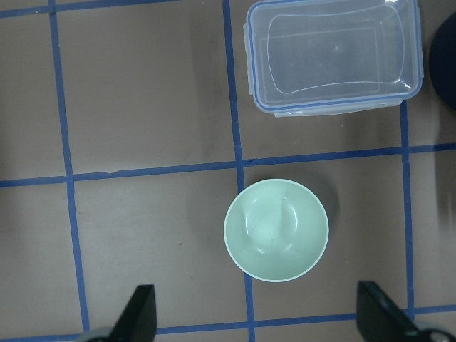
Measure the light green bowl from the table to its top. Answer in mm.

Its top is 51 mm up.

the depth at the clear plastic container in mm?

It's about 395 mm away.

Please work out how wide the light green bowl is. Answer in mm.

It's about 134 mm across.

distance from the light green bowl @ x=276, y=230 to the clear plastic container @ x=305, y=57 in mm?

About 238 mm apart.

